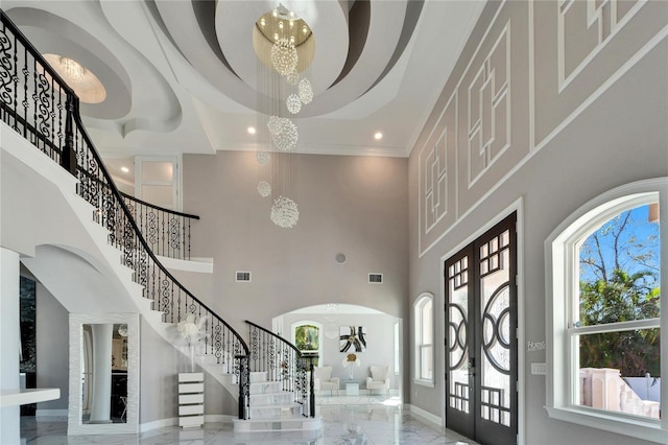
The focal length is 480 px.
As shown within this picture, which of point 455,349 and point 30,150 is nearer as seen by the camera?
point 30,150

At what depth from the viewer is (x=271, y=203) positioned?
10.9 m

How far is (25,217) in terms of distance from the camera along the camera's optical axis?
4965 mm

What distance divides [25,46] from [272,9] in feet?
9.44

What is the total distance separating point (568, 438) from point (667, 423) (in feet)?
4.49

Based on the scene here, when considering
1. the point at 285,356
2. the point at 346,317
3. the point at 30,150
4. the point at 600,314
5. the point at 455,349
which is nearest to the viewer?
the point at 600,314

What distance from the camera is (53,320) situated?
9.89 meters

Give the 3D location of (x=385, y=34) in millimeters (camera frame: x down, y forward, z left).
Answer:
(-2645, 6801, -729)

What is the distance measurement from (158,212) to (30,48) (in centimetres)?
588

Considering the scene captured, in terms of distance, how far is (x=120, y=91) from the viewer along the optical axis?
8531 mm

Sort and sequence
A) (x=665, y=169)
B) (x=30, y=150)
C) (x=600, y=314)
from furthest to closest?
(x=30, y=150) → (x=600, y=314) → (x=665, y=169)

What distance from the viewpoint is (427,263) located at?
945 cm

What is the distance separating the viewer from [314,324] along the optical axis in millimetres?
16297

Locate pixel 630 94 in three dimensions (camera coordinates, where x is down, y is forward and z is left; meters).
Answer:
(-0.87, 3.26, -2.01)

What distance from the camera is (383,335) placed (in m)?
16.5

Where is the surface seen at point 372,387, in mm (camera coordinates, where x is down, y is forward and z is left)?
(4988, 14617, -1156)

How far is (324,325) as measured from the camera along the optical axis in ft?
53.5

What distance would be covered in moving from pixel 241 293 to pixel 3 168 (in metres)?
6.47

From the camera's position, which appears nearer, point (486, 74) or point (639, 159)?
point (639, 159)

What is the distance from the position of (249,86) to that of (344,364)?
1053 cm

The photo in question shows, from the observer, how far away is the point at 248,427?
755cm

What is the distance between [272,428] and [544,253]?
5.18 meters

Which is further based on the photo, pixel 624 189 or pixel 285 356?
pixel 285 356
